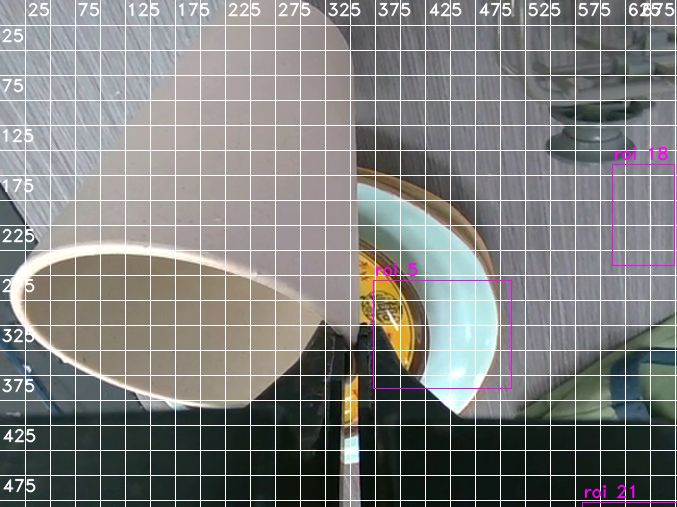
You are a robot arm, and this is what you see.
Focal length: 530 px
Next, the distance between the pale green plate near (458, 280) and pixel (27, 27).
Estimated: 23.3 cm.
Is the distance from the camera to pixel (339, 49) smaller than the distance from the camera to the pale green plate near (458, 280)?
yes
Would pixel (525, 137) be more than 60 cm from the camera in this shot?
no
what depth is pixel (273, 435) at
Looks like 3.8 cm.
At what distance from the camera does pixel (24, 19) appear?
About 24.5 cm.
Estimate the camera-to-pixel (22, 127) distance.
Close to 27.0 cm.
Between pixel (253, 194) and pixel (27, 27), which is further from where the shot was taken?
Pixel (27, 27), by depth.
